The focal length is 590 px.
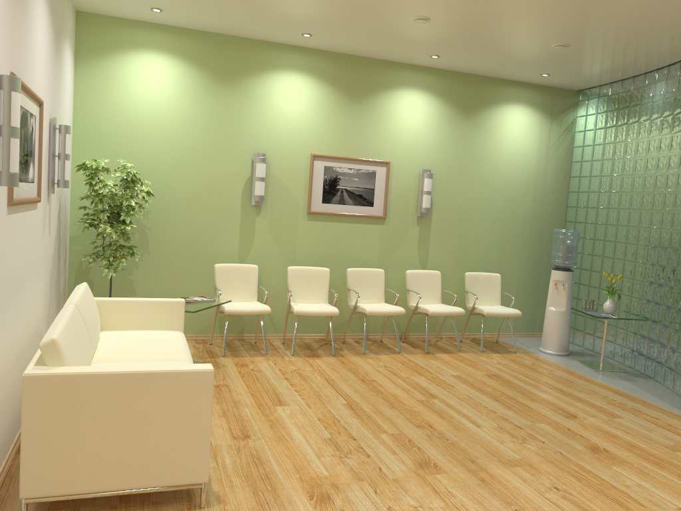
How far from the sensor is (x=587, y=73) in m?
6.94

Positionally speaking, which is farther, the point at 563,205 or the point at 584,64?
the point at 563,205

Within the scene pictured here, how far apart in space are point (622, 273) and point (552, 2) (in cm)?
354

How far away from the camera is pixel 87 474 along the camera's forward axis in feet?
9.32

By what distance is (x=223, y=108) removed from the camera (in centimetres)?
644

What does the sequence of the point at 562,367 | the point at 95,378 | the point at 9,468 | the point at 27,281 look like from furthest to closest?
1. the point at 562,367
2. the point at 27,281
3. the point at 9,468
4. the point at 95,378

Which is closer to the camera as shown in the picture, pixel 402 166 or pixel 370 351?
pixel 370 351

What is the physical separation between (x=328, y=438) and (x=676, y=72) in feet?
17.3

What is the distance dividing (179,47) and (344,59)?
6.05 ft

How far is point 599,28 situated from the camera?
5.30m

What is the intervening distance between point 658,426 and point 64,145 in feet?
17.1

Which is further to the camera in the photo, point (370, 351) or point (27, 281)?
point (370, 351)

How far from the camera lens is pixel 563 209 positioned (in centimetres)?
802

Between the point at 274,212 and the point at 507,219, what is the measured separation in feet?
10.2

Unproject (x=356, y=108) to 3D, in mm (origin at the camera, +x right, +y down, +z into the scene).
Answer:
(183, -1722, 6924)

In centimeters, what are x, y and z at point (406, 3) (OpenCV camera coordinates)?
(56, -214, 501)

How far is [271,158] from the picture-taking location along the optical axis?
6.66m

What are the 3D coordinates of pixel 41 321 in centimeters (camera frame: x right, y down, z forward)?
(-226, 50, 447)

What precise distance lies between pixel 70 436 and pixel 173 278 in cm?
374

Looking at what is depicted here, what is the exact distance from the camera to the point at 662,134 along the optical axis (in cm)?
638

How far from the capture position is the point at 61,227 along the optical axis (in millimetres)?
5426

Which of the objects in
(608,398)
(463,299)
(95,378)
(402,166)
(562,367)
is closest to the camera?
(95,378)

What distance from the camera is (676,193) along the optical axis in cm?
607
